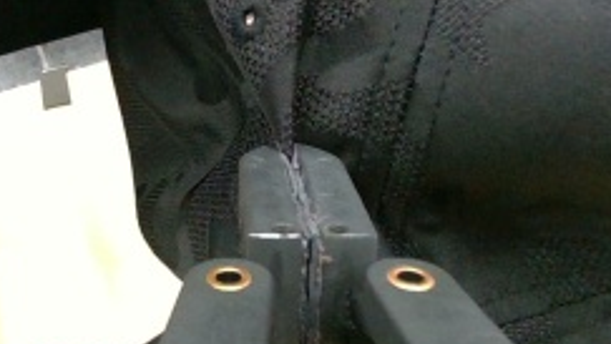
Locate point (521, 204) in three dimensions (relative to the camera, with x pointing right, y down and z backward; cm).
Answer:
(4.0, 0.6, -11.0)

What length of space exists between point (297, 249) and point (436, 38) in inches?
1.88

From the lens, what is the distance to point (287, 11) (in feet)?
0.368

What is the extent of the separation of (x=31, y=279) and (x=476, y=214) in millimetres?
235

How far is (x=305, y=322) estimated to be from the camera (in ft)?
0.274

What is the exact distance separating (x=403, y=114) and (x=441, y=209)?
0.81 inches

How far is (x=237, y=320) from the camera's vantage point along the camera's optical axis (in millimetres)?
62

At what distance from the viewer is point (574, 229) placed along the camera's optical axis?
10.9 cm

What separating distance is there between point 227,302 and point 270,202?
0.086ft

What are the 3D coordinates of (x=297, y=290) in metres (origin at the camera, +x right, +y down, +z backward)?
(-0.001, 0.017, -0.082)

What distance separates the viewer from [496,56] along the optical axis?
10.0 centimetres

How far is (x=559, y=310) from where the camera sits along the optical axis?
10.8 cm

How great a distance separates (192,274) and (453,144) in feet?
0.220

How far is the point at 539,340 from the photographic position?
0.356 ft

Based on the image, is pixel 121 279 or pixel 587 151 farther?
pixel 121 279

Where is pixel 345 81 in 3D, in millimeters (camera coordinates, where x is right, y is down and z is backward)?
(7, -17, -106)

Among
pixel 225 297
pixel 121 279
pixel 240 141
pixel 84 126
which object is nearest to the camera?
pixel 225 297

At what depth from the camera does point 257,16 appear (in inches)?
4.89

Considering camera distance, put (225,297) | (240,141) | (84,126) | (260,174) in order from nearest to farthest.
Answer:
(225,297) < (260,174) < (240,141) < (84,126)

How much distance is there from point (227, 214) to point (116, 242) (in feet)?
0.607

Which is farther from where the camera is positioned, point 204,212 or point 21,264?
point 21,264

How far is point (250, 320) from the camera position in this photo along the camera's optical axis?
0.063 metres

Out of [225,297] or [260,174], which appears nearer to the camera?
[225,297]
